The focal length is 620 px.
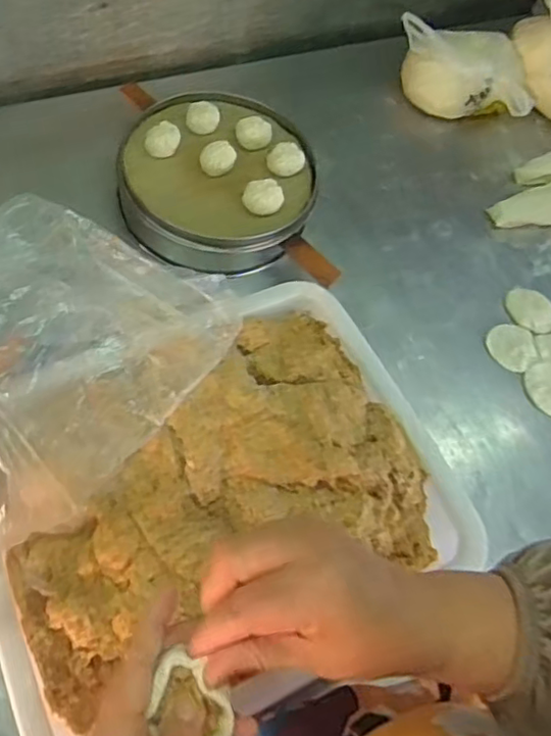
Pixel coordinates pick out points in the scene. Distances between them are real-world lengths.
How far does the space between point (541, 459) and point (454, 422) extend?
9.2 centimetres

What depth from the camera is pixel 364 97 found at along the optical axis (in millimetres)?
928

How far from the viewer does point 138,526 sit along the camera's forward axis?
1.590 feet

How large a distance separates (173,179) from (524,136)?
0.534 metres

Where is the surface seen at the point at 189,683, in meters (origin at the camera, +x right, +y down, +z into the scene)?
(-0.046, 0.149, 0.332)

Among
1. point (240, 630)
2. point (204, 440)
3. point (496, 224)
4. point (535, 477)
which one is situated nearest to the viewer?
point (240, 630)

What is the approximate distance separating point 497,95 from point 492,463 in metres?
0.555

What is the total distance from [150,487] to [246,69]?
69.9 cm

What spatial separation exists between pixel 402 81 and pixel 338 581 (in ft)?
2.729

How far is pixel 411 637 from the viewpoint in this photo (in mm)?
337

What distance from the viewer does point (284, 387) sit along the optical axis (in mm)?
562

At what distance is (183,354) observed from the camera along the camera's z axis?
1.769 ft

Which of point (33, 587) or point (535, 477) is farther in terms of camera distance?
point (535, 477)

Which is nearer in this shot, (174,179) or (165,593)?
(165,593)

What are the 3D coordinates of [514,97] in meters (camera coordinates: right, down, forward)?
(0.347, -0.403, 0.929)

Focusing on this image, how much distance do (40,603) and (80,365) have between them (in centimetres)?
17.4

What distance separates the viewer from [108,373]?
0.508 m

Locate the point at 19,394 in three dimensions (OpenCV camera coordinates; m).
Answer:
(-0.189, 0.019, 0.445)

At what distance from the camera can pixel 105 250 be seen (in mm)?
501

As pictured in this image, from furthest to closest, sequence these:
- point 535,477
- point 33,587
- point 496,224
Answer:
point 496,224 > point 535,477 > point 33,587

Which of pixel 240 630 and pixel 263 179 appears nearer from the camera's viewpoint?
pixel 240 630

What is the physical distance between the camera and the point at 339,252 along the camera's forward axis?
771 mm

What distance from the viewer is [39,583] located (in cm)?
46.2
